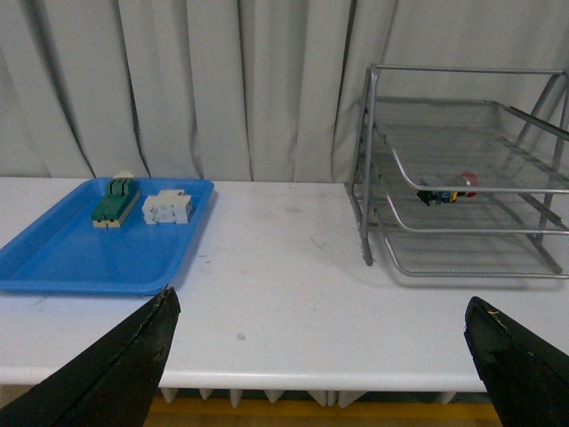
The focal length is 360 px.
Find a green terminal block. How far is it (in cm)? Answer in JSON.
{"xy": [117, 204], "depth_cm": 61.1}
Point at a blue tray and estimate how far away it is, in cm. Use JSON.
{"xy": [62, 255], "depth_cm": 54.0}
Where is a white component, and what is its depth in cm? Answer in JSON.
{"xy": [171, 206], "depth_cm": 58.9}
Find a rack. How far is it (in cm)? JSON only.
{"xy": [489, 209], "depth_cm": 67.6}
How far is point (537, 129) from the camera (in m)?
0.564
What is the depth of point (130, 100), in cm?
65.8
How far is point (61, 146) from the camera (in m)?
0.705
